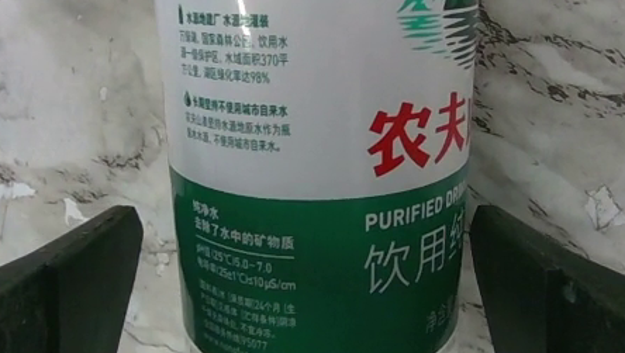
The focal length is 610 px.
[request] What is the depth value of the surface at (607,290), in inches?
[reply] 3.6 inches
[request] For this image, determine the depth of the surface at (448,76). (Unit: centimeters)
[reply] 10.5 centimeters
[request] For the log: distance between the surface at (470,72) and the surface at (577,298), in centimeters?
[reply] 4.5 centimeters
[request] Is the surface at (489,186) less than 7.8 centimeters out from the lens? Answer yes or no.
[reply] No
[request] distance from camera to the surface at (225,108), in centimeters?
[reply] 10.2 centimeters
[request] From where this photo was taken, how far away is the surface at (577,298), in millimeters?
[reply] 88 millimeters
